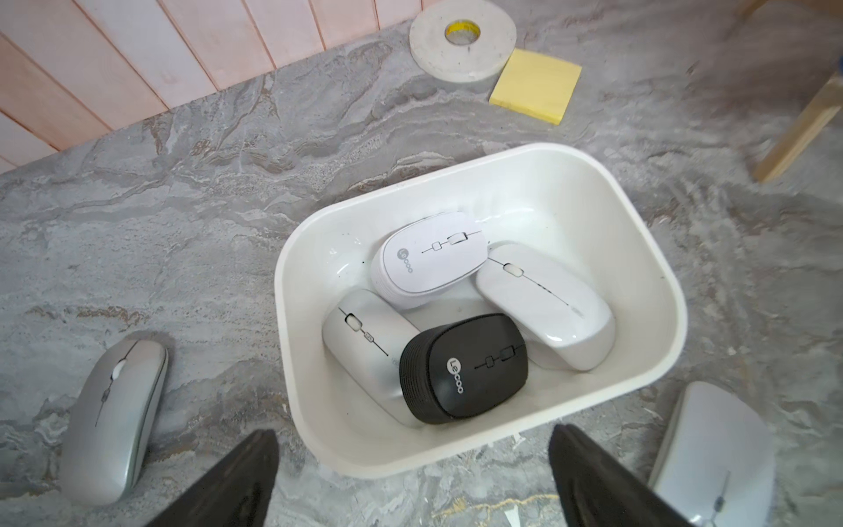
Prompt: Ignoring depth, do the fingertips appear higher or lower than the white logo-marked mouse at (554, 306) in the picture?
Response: In the picture, the fingertips appear lower than the white logo-marked mouse at (554, 306).

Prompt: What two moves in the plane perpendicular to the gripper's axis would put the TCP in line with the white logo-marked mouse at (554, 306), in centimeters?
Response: In the gripper's frame, pointing the fingers straight at the white logo-marked mouse at (554, 306) calls for a shift of 10 cm to the right and 3 cm down.

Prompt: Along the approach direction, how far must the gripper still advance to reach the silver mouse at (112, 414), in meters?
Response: Roughly 0.08 m.

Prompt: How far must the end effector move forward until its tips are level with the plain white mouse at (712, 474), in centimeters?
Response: Approximately 5 cm.

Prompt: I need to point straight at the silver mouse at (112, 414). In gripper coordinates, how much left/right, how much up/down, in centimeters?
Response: To line the gripper up with the silver mouse at (112, 414) in its own frame, it should move 22 cm to the left and 10 cm down.

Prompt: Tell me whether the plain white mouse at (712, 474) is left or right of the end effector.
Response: For the plain white mouse at (712, 474), it's right.

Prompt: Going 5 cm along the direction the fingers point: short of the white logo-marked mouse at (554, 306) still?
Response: Yes

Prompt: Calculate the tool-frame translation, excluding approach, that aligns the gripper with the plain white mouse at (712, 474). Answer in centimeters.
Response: Aligning the claw with the plain white mouse at (712, 474) in gripper coordinates takes 19 cm to the right and 10 cm down.

